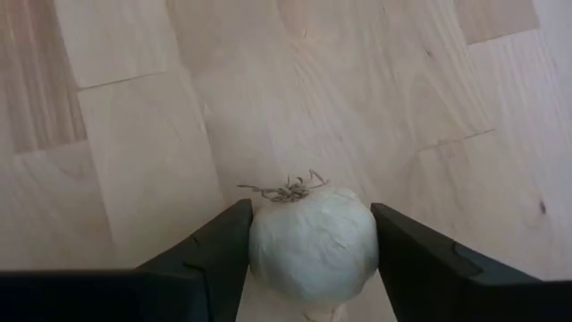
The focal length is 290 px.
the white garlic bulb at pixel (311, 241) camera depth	8.7 centimetres
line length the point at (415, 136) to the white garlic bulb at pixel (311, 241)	8.7 centimetres
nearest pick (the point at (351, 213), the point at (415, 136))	the point at (351, 213)
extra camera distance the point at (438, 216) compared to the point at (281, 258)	5.4 centimetres
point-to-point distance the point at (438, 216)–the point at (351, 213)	7.1 centimetres
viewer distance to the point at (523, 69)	15.7 centimetres
